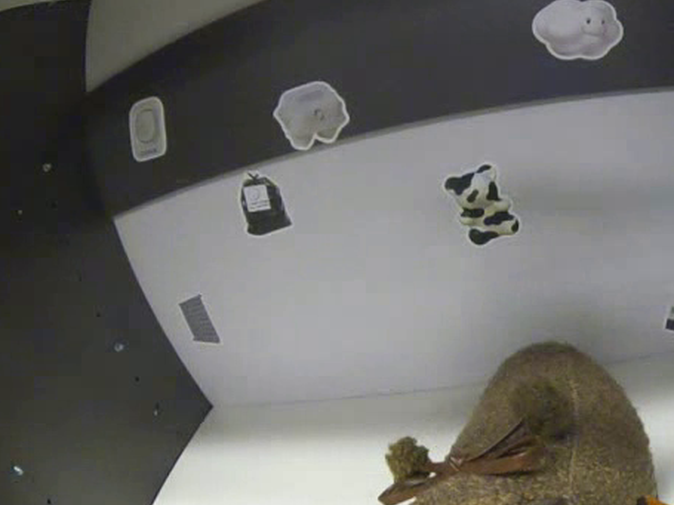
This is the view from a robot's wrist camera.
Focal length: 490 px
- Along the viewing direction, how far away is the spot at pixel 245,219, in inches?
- Looks like 13.1 inches.
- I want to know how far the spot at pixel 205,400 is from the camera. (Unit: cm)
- It's 42.9 centimeters away.
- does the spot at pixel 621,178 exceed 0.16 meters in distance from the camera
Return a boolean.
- True
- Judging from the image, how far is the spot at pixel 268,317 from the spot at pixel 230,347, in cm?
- It's about 5.8 centimeters.
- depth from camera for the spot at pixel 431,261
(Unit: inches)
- It's roughly 11.7 inches from the lens.
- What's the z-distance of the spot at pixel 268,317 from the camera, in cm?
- 36.0 centimeters, roughly.
